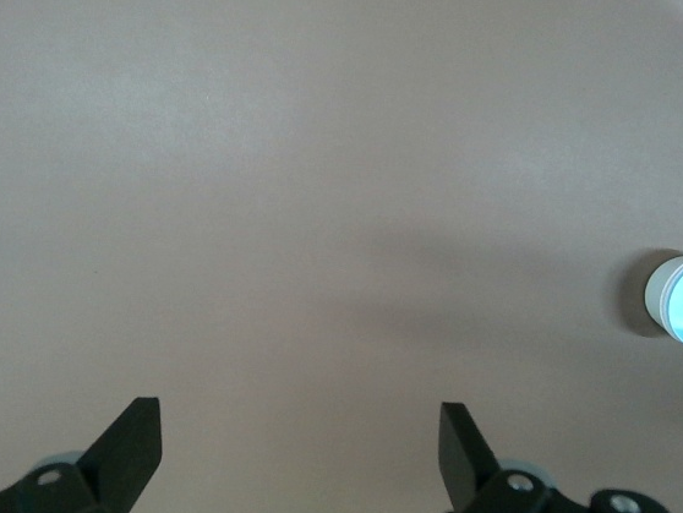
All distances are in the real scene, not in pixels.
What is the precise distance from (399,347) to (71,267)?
0.42 metres

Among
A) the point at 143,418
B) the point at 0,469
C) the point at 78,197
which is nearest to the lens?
the point at 143,418

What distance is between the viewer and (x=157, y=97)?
1.807ft

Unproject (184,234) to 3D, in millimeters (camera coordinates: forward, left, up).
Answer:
(579, 194, 27)

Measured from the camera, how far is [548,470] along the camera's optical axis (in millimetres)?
660

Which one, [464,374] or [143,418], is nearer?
[143,418]

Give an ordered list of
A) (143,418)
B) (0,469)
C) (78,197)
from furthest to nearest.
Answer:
1. (0,469)
2. (78,197)
3. (143,418)

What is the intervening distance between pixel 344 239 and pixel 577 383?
37.2cm

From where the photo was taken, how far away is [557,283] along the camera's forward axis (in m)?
0.62

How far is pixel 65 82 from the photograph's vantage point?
0.54m

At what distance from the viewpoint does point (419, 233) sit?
59.9 centimetres

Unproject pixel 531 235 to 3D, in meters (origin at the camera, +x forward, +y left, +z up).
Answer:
(0.609, -0.243, 0.027)

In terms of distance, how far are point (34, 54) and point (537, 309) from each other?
689 mm

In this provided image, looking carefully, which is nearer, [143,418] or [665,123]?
[143,418]

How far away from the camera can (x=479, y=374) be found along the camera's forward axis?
634 mm

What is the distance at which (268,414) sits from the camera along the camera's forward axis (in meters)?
0.62

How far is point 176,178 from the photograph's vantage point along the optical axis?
1.862 feet

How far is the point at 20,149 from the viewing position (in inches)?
21.64

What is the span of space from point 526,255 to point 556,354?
0.467 ft

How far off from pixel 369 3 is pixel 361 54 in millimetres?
58

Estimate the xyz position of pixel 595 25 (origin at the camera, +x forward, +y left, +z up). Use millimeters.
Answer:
(571, -307, 280)

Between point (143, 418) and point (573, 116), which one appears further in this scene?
point (573, 116)

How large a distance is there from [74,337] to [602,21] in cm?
76.0
